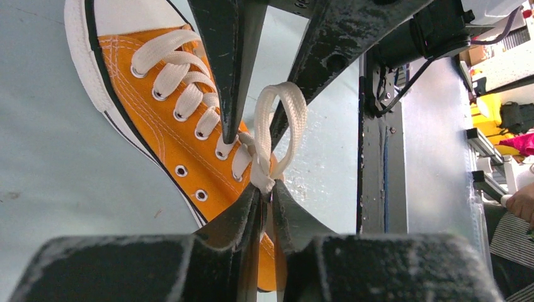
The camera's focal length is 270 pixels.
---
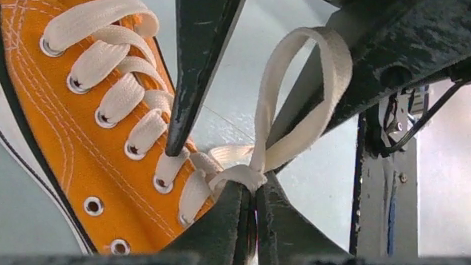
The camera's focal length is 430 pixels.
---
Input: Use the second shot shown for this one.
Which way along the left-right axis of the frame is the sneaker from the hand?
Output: Left
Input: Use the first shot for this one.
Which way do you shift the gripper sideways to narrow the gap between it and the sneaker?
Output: Left
